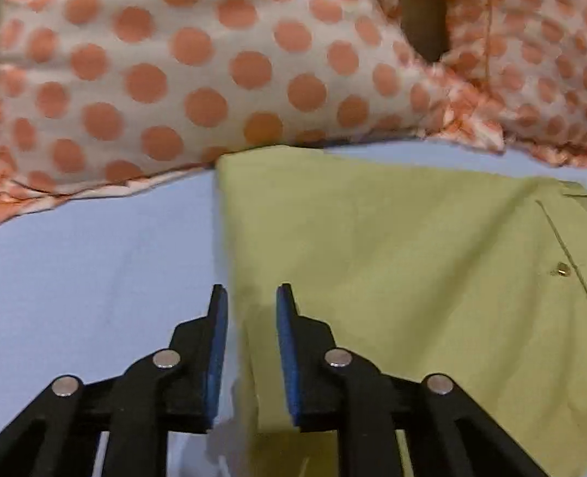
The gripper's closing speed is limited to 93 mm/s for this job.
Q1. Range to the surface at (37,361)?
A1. 136 millimeters

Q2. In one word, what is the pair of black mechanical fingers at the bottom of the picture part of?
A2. Gripper

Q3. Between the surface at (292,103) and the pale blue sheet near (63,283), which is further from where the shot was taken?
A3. the surface at (292,103)

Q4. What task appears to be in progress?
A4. A gripper appears to be handling or folding a garment.

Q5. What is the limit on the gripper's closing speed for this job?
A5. 93 mm/s

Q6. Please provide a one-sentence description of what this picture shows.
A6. Two black gripper fingers are positioned over a yellow-green garment lying on a pale blue surface, with white fabric patterned with orange dots behind it.

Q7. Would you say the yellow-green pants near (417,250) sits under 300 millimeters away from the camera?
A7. yes

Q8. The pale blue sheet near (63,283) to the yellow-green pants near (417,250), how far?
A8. 206 millimeters

